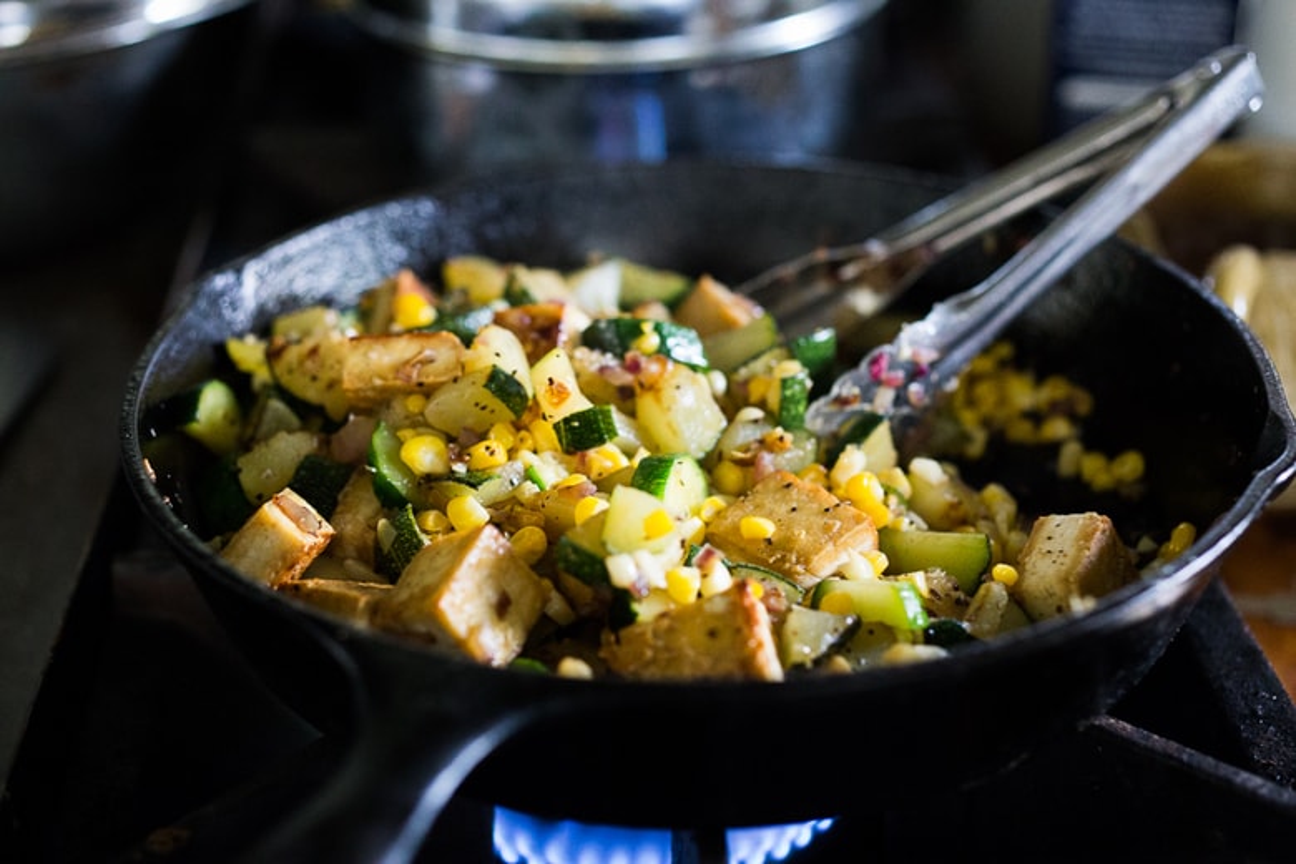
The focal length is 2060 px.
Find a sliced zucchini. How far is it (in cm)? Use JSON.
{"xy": [645, 339], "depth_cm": 52.1}
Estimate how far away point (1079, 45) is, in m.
0.723
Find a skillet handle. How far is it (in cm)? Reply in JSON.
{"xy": [402, 756], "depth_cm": 37.8}
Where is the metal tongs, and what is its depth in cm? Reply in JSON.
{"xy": [1054, 251], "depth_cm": 54.3}
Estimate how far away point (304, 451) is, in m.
0.515
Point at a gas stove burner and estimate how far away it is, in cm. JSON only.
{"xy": [638, 841], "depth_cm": 46.6}
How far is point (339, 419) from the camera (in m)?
0.526
